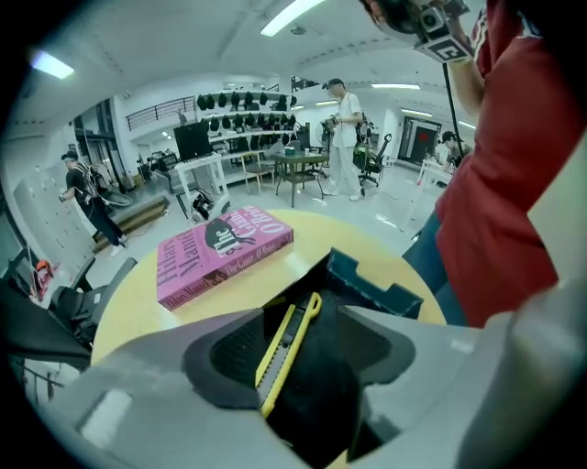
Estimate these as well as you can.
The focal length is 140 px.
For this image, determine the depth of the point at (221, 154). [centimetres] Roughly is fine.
The point at (221, 154) sits about 230 centimetres away.
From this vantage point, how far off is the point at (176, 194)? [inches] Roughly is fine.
59 inches from the camera.
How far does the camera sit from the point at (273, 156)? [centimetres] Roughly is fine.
It's roughly 170 centimetres from the lens.
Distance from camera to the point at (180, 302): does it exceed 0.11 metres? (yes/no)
yes
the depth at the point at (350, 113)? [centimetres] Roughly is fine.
Maybe 138 centimetres.
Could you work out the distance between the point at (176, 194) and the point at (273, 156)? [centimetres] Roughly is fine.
It's about 145 centimetres.
